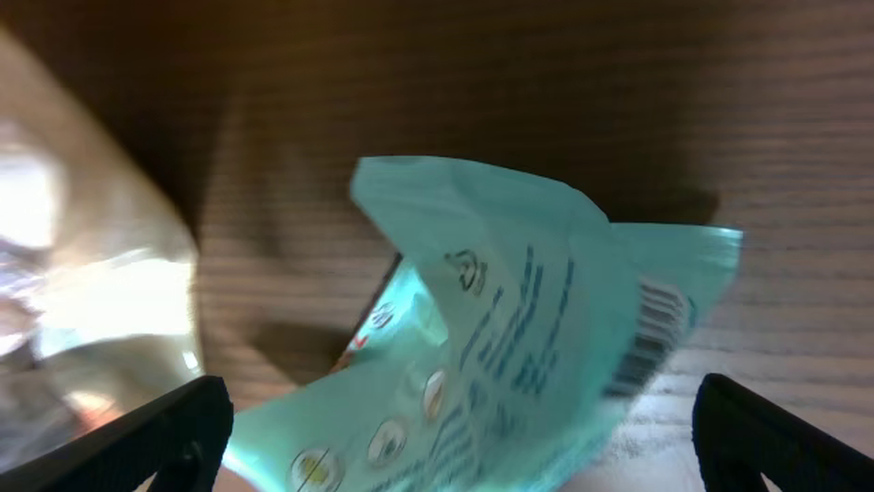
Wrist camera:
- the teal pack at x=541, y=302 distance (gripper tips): 36 mm
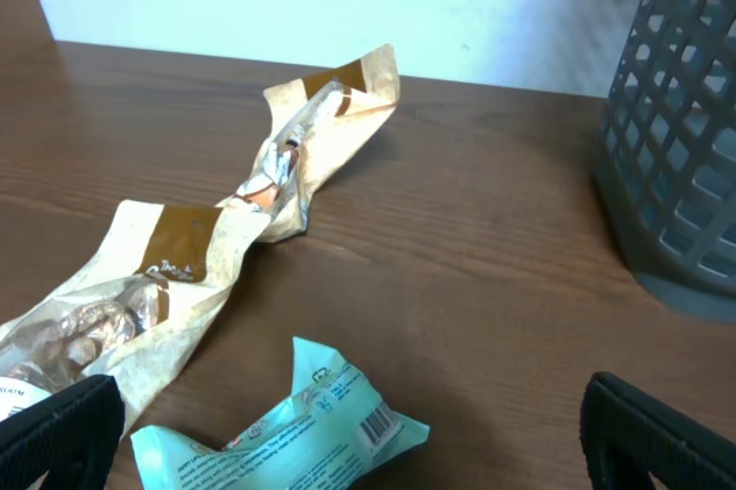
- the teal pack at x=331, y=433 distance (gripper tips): 105 mm
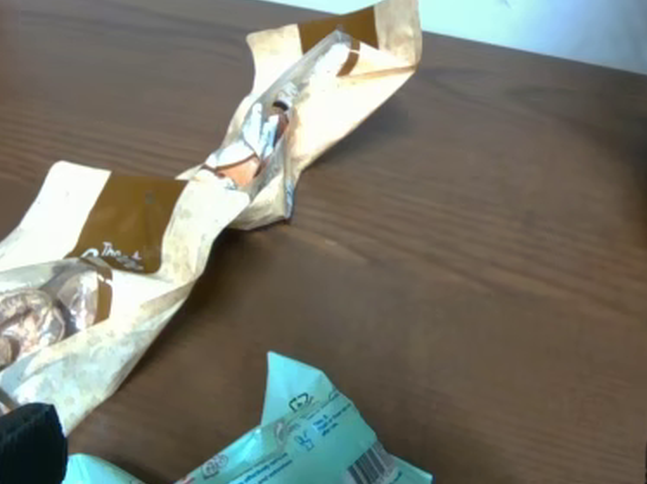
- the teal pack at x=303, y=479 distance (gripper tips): 103 mm
